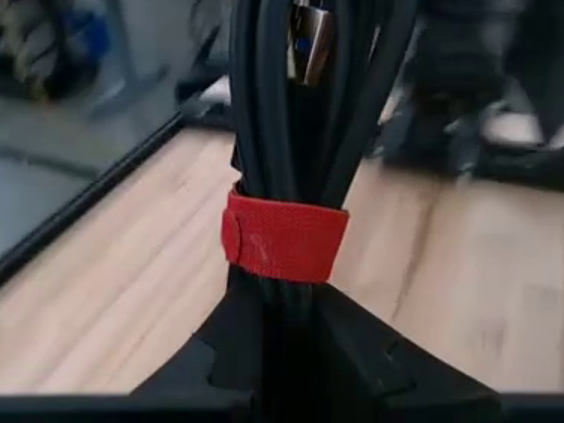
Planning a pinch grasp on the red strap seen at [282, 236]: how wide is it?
Somewhere near 14 millimetres.
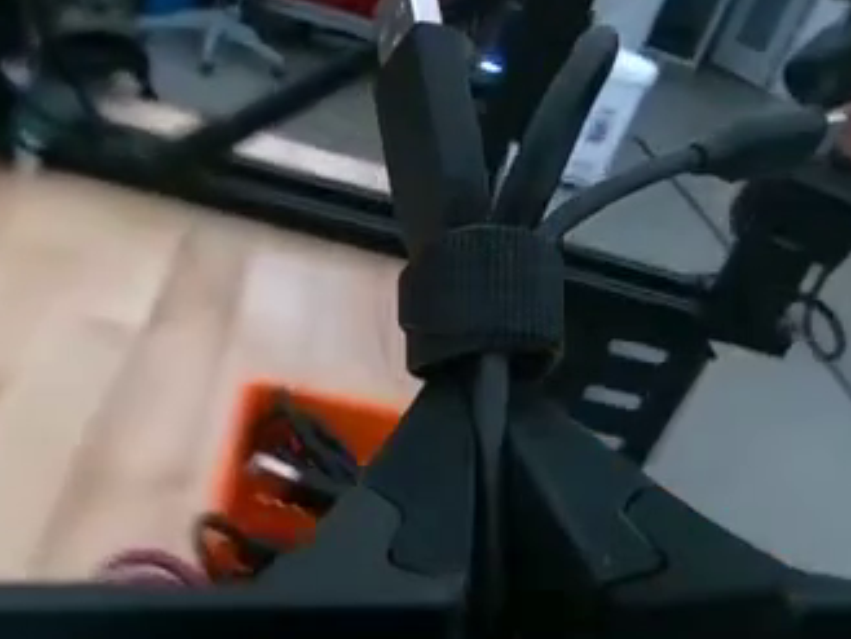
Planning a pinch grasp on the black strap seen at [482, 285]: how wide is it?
Somewhere near 21 millimetres.
